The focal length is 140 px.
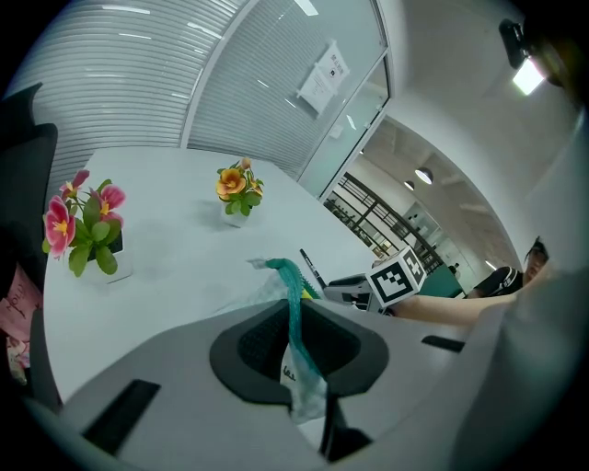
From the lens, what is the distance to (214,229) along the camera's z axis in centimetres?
28.9

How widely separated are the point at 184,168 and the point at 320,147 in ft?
3.982

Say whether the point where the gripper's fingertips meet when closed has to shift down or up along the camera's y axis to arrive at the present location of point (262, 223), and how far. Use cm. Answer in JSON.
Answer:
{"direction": "up", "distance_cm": 8.2}

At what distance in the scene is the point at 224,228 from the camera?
1.000 feet

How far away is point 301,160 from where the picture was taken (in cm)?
120.7

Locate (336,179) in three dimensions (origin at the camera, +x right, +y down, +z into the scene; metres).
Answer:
(0.683, -0.838, 2.065)

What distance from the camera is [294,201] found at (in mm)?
621

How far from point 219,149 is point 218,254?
2.203ft

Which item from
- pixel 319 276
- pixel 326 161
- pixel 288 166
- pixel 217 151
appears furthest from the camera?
pixel 326 161

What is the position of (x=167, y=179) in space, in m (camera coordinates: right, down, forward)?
(-0.363, -0.153, 0.306)

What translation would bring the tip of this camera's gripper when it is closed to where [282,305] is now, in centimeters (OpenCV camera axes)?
(-1.6, 0.0, -1.5)

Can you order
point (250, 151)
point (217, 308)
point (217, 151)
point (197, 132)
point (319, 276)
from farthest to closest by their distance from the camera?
point (250, 151) → point (217, 151) → point (197, 132) → point (319, 276) → point (217, 308)

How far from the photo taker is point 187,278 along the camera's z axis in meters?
0.188

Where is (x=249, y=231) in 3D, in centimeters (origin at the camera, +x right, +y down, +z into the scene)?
(-10.9, -0.4, 34.3)

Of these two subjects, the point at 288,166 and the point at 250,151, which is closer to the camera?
the point at 250,151

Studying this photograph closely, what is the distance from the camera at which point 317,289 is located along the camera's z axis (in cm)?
31.4

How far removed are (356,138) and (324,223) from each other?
1856 millimetres

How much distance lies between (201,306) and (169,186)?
0.336 metres

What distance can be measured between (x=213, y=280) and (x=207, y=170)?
43.2 cm

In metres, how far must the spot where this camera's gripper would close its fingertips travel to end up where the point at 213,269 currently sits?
0.190

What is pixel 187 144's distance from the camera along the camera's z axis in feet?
1.626

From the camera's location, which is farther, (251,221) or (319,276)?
(251,221)

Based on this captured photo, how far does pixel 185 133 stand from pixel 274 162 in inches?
25.85

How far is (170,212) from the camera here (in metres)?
0.251

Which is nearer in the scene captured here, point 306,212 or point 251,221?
point 251,221

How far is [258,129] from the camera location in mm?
697

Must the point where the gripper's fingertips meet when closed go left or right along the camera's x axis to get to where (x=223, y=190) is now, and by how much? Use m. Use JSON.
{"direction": "left", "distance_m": 0.136}
